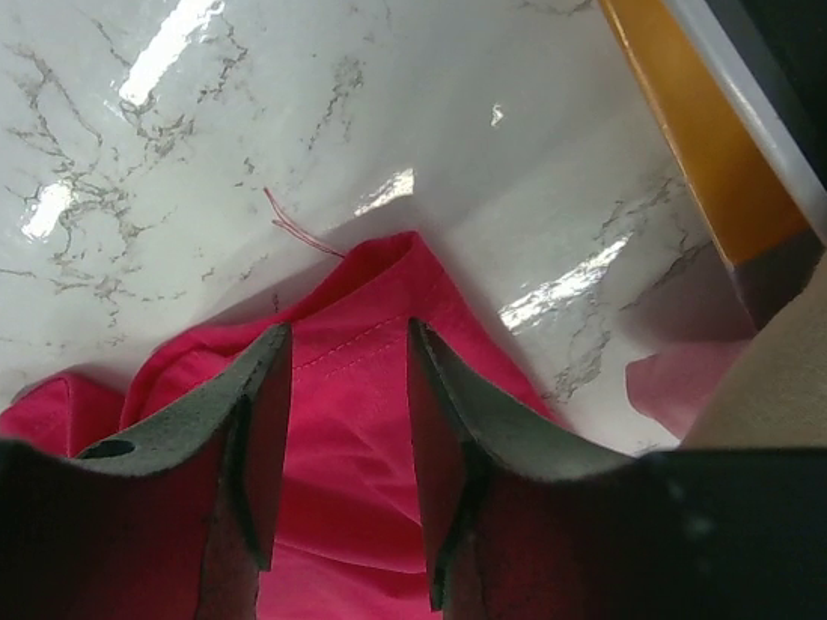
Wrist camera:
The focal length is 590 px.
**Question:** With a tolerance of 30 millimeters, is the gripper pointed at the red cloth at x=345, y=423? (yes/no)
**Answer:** no

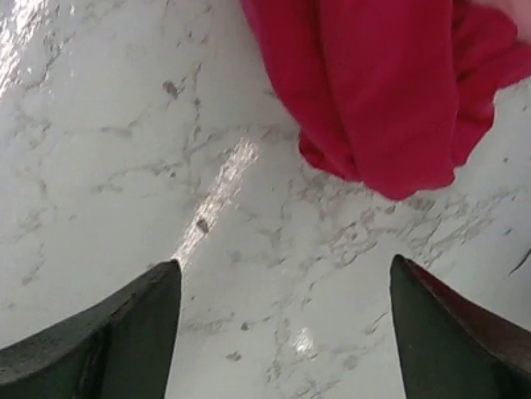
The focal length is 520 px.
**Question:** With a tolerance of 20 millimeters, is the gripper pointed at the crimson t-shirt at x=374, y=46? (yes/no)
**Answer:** no

